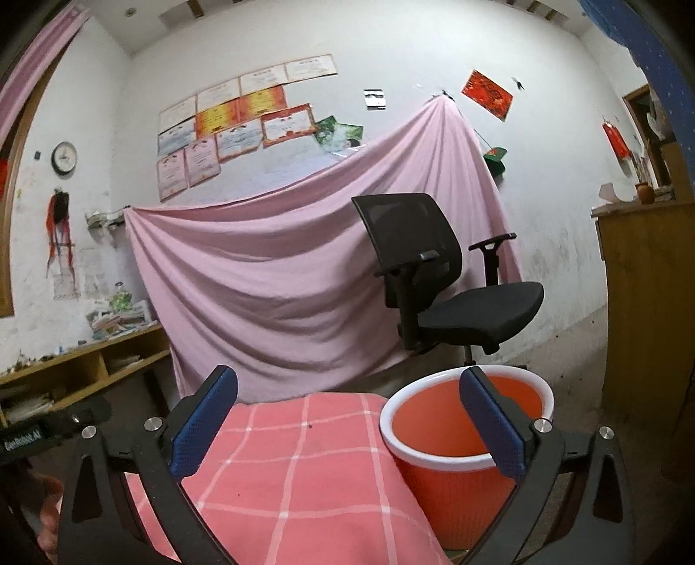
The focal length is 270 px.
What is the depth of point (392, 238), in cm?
93.2
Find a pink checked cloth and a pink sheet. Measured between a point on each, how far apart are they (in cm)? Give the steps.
Pink checked cloth: at (298, 481), depth ≈ 24.8 cm
Pink sheet: at (264, 285), depth ≈ 112.5 cm
Gap in the image plane ≈ 38.1 cm
Depth gap = 112.5 − 24.8 = 87.7 cm
Total distance = √(gap in the image plane² + depth gap²) = √(38.1² + 87.7²) = 95.6 cm
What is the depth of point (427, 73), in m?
1.153
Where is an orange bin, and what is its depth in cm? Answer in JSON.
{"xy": [447, 467], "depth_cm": 23.6}
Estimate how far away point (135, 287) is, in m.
1.148
